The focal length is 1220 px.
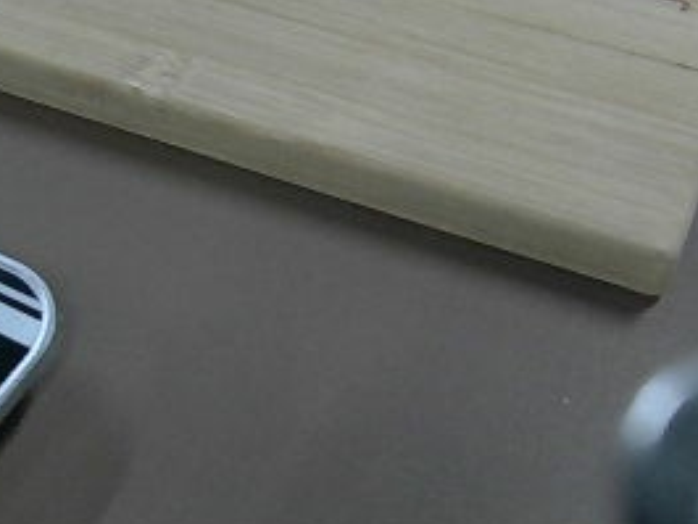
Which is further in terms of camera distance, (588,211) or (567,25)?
(567,25)

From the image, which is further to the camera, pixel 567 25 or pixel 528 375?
pixel 567 25

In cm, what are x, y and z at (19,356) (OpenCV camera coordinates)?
(-7.3, 2.1, 26.9)

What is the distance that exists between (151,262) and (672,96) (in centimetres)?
14.0

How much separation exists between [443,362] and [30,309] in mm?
97

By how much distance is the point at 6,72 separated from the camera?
1.121 feet

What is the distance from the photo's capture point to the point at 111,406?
284 mm

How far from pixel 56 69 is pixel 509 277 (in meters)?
0.13

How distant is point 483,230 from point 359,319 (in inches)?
1.53

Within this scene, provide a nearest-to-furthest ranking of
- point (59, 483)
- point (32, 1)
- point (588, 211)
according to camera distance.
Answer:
point (59, 483)
point (588, 211)
point (32, 1)

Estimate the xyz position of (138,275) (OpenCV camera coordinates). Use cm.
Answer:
(-5.3, 0.3, 30.9)

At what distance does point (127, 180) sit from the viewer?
0.33 meters

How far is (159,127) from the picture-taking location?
1.085 feet

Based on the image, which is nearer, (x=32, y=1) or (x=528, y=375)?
(x=528, y=375)

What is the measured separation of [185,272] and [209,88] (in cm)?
5.2

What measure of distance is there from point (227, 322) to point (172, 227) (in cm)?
3.5

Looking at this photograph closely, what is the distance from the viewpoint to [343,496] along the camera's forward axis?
10.59 inches

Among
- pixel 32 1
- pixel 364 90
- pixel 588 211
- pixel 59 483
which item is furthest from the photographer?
pixel 32 1

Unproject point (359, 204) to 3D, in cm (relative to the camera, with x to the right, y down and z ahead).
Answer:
(0.3, -1.5, 32.2)

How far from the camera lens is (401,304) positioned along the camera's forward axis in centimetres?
30.2

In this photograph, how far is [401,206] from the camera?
31.3 centimetres

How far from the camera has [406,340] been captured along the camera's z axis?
0.29 m

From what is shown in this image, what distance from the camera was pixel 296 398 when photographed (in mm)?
285
